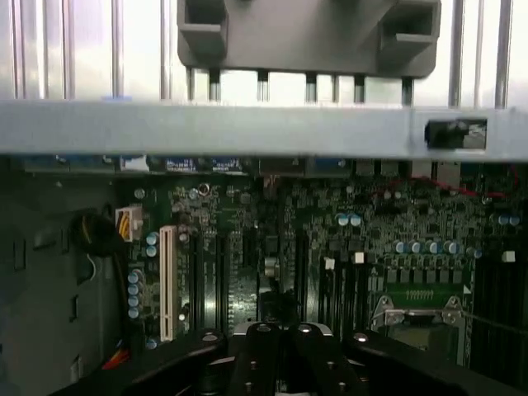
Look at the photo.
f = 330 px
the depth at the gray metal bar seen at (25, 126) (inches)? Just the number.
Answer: 3.9
